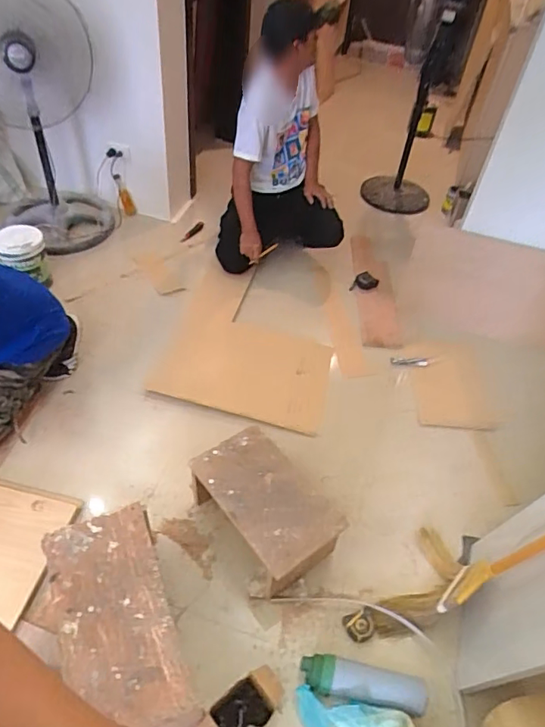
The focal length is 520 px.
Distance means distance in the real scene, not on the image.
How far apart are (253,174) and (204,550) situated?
1378 millimetres

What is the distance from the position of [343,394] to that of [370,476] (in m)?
0.30

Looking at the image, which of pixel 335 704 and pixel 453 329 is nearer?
pixel 335 704

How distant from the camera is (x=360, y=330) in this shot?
1970 mm

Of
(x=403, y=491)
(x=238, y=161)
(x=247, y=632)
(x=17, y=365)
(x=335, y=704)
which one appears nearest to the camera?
(x=335, y=704)

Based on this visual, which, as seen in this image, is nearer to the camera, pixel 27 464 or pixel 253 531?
pixel 253 531

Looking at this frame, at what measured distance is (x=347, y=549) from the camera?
1497mm

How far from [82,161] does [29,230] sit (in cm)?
53.5

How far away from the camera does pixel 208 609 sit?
1307 millimetres

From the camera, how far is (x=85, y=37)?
1754mm

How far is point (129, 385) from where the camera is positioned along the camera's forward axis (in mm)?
1780

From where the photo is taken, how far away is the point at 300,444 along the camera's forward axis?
1.62m

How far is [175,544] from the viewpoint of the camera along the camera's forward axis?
4.622 feet

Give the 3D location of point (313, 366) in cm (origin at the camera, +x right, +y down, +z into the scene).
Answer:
(14.6, 0.9, 183.5)

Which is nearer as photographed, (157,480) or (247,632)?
(247,632)

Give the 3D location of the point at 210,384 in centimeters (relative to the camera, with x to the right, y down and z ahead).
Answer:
(-21.5, 7.3, 180.8)

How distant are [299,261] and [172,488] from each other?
3.412 ft

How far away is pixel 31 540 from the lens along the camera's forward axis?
4.486 ft

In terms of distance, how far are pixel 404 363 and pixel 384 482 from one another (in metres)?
0.50

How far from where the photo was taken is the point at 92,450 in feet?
5.28

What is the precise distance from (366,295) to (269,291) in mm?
398

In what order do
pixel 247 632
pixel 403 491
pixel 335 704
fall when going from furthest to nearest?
pixel 403 491
pixel 247 632
pixel 335 704

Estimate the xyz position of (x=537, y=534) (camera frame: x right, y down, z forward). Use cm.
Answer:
(58.0, 37.4, 113.6)
